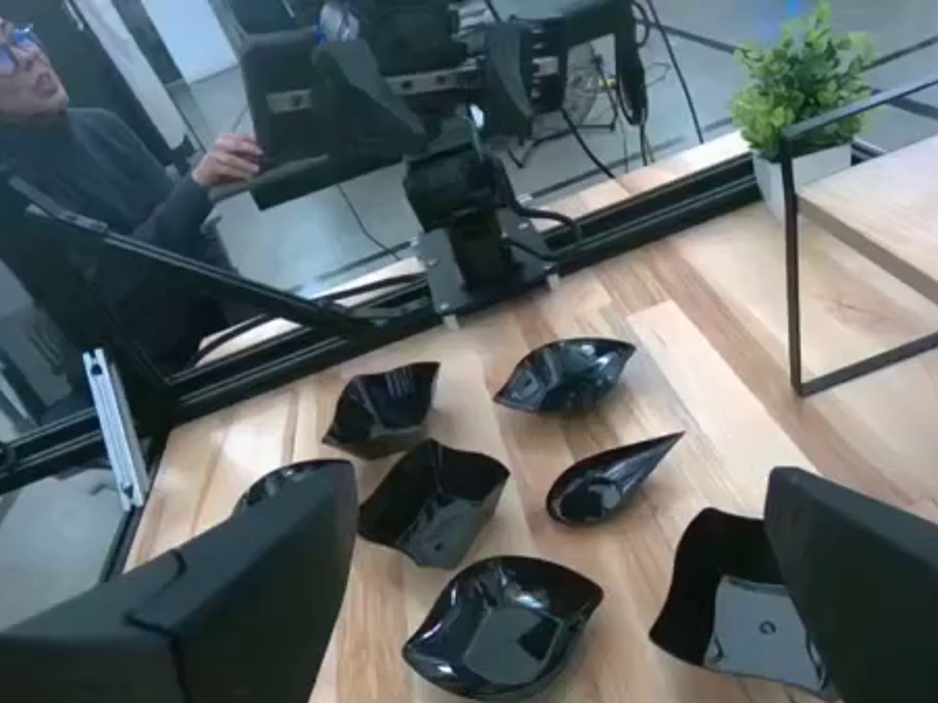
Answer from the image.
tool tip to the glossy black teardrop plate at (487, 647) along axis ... 18.0 centimeters
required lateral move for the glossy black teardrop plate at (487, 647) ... Left
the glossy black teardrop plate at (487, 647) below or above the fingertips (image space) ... Below
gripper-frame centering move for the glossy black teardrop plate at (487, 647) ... 1.7 centimeters to the left; 19.7 centimeters down
